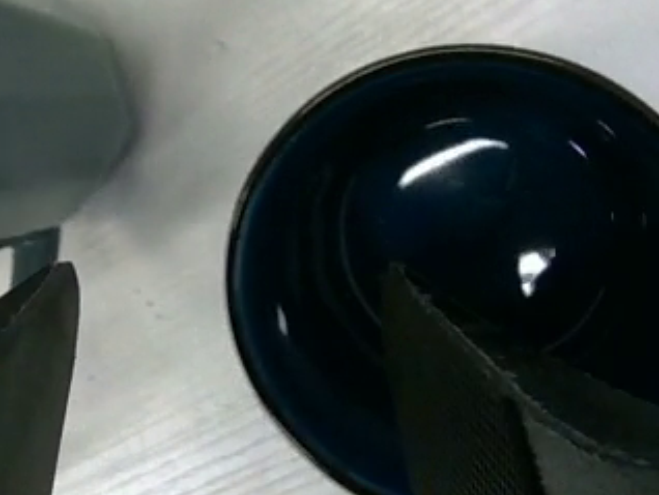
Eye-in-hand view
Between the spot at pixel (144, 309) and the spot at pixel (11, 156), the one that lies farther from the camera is the spot at pixel (144, 309).
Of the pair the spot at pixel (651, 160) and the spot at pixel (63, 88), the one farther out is the spot at pixel (63, 88).
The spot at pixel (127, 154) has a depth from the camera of 25 cm.
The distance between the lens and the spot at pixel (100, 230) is 26 cm.
